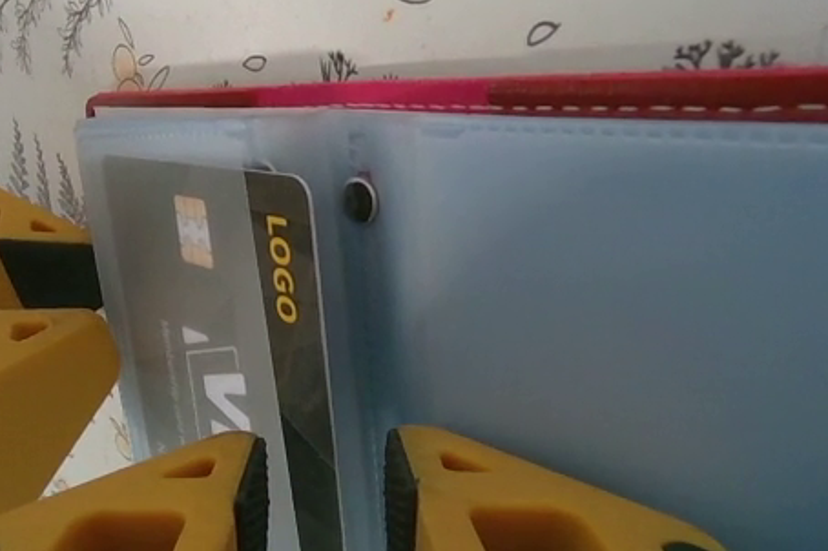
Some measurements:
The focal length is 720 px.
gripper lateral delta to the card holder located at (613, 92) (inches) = right: 1.2
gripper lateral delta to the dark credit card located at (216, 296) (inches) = left: 0.7
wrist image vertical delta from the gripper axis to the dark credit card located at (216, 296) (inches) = up: 0.3
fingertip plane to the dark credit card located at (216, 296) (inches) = 1.1
